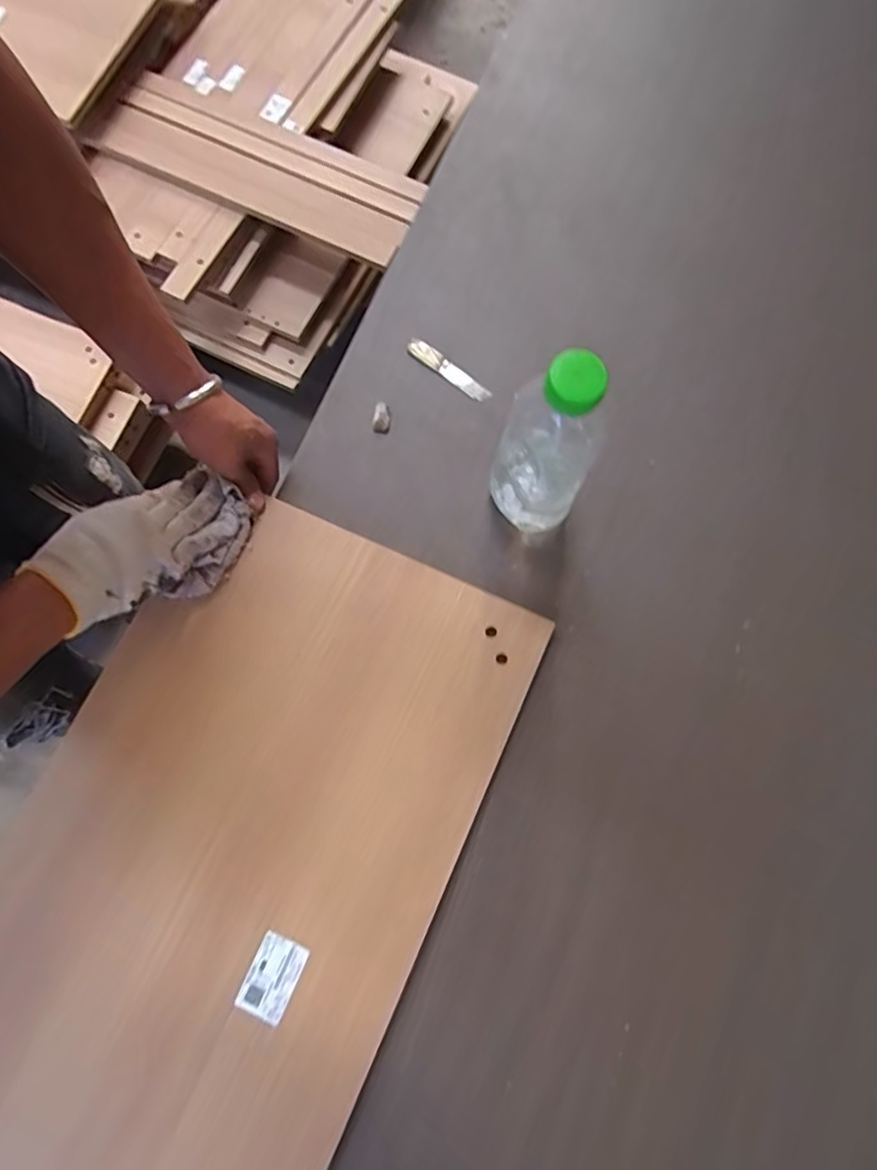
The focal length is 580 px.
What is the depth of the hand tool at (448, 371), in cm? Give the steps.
Edges: (408, 342), (489, 399)
Physical span across the line of sight ≈ 10.5 cm
Span in the image = sqrt((489 - 408)^2 + (399 - 342)^2) = 99 px
Distance from the camera = focal length * physical span / span in the image = 580 * 10.5 / 99 = 61.5 cm
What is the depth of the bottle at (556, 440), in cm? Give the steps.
Edges: (585, 348), (518, 531)
Physical span across the line of sight ≈ 16.4 cm
Span in the image = sqrt((585 - 518)^2 + (531 - 348)^2) = 195 px
Distance from the camera = focal length * physical span / span in the image = 580 * 16.4 / 195 = 48.8 cm
